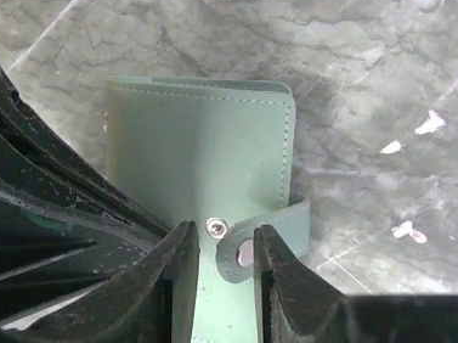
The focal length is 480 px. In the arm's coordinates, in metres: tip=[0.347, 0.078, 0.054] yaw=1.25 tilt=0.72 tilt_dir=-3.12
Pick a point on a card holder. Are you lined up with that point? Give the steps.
Card holder: at (201, 150)
Spot straight below the gripper: (256, 205)
Offset right in the picture ≈ -0.021 m
Offset up in the picture ≈ 0.021 m
Picture right, in the arm's axes = (cos(yaw), sin(yaw)) = (cos(1.25), sin(1.25)) = (0.315, 0.949)
Picture up, in the arm's axes = (-sin(yaw), cos(yaw)) = (-0.949, 0.315)
Move = offset right · picture right + offset up · picture up = -0.021 · (0.315, 0.949) + 0.021 · (-0.949, 0.315) = (-0.027, -0.013) m
Target = tip + move = (0.347, 0.078) + (-0.027, -0.013) = (0.320, 0.065) m
Length of the move = √((-0.027)² + (-0.013)²) = 0.030 m
Lined up (within 0.02 m)? 0.030 ≥ 0.02, so no
